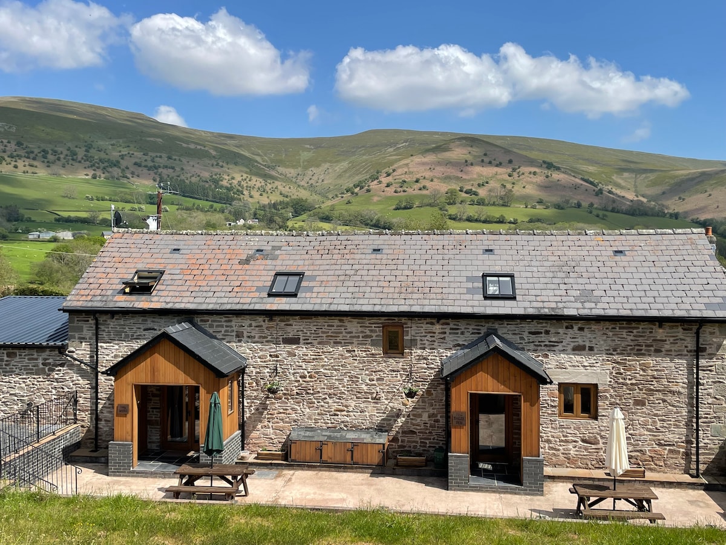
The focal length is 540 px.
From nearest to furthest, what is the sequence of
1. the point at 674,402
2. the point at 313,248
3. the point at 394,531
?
the point at 394,531 < the point at 674,402 < the point at 313,248

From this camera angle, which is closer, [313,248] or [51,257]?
[313,248]

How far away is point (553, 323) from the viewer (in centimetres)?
1602

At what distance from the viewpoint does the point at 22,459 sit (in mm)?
14555

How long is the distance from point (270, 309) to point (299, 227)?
59060 millimetres

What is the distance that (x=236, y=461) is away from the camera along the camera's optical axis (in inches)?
644

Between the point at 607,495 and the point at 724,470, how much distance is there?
18.7ft

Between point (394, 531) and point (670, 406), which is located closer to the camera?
point (394, 531)

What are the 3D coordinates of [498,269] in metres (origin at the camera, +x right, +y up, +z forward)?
(4.43, 0.09, 17.58)

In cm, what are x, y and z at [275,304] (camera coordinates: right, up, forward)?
(-276, -102, 1698)

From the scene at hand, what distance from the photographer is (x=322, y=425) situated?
17.0 metres

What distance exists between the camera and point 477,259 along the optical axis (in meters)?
18.2

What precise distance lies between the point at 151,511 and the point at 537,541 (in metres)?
8.39

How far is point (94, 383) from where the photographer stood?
17.5 metres

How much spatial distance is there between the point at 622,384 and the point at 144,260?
16039 millimetres

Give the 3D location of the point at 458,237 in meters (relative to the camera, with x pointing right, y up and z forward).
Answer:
(3.41, 1.27, 19.28)

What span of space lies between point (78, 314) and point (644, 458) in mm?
17966

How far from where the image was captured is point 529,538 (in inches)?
437

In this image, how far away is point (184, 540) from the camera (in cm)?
1069

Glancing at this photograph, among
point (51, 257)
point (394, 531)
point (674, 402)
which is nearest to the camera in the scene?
point (394, 531)

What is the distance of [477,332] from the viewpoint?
16.3 m

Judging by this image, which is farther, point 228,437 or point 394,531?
point 228,437

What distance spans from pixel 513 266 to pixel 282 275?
7.67 meters
